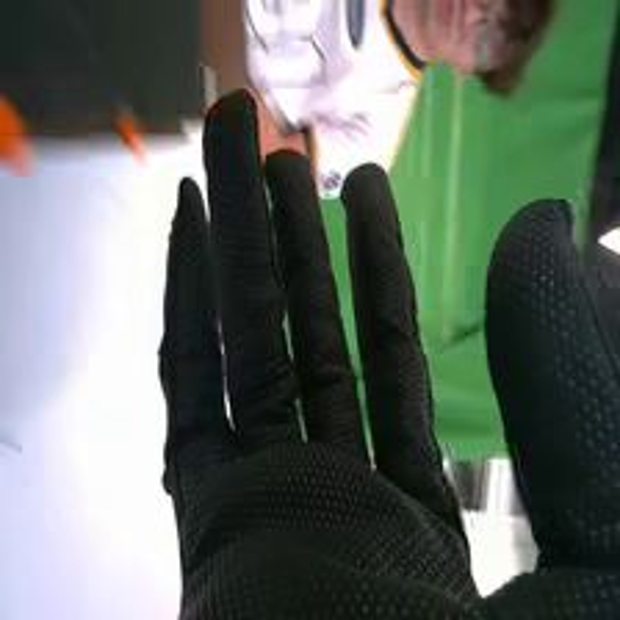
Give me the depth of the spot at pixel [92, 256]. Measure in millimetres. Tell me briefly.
That's 187 mm.
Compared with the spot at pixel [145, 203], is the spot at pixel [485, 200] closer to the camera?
no
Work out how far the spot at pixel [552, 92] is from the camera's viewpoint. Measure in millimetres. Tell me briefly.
Roughly 1127 mm.
